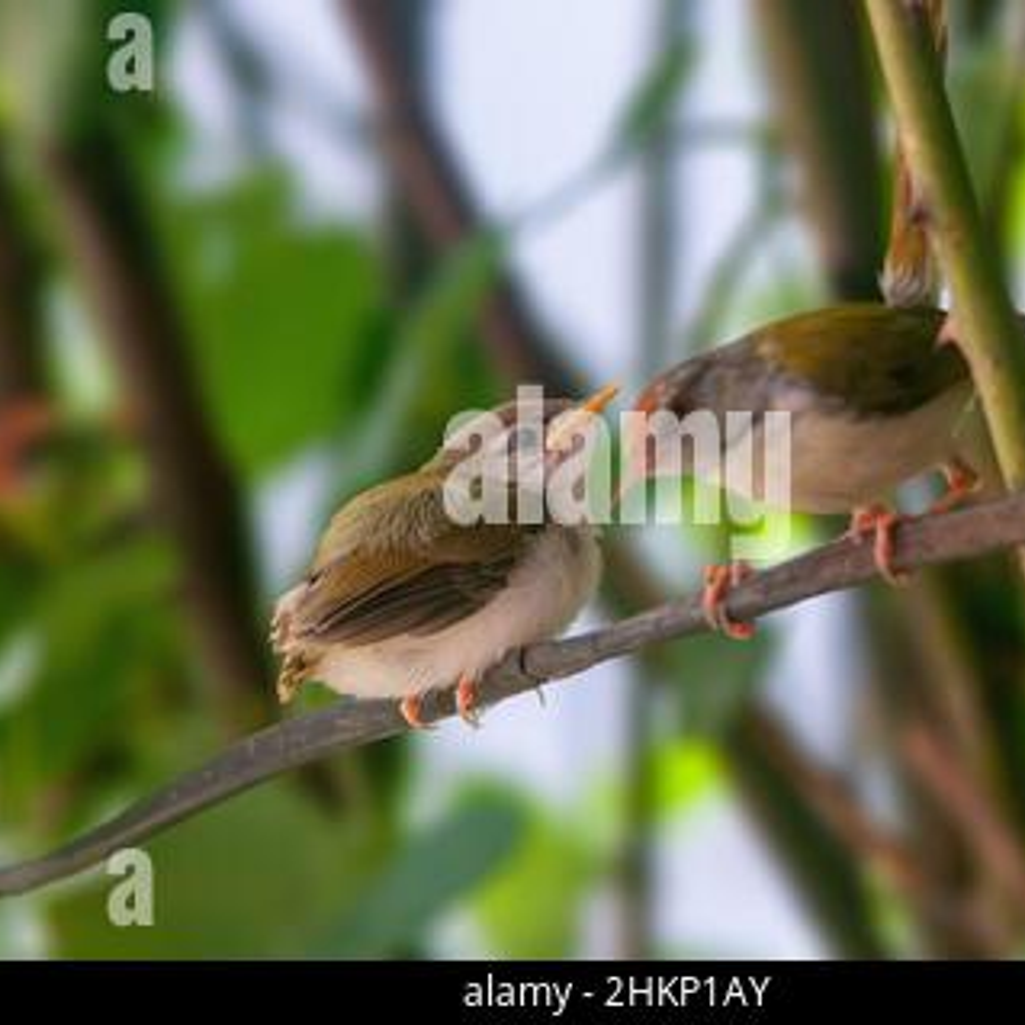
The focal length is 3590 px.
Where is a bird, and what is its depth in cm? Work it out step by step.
Pixel: (837, 422)
Opposite edges: (628, 454), (971, 396)
Size in the image = √((971 - 628)² + (454 - 396)²) = 348 px
Real size ≈ 6.0 cm
Distance from the camera = focal length × real size / size in the image = 3590 × 6.0 / 348 = 61.9 cm
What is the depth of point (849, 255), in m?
0.878
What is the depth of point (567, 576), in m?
0.652
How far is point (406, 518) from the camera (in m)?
0.673
